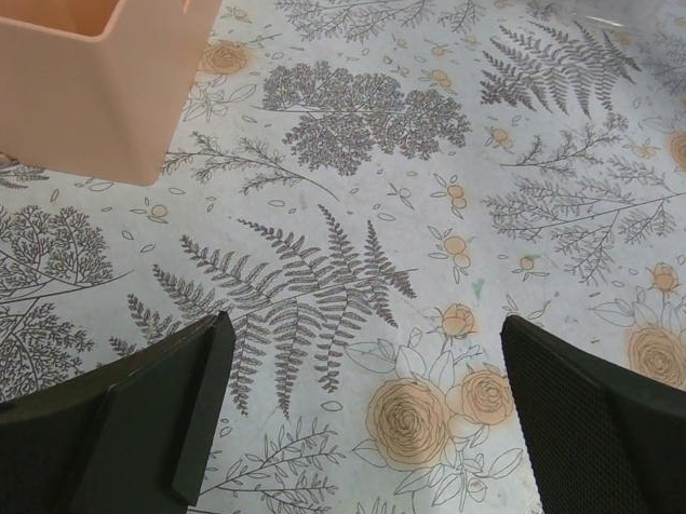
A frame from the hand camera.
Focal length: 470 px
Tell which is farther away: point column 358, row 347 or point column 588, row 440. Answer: point column 358, row 347
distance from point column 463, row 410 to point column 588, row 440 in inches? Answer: 5.3 inches
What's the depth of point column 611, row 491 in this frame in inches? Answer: 3.0 inches
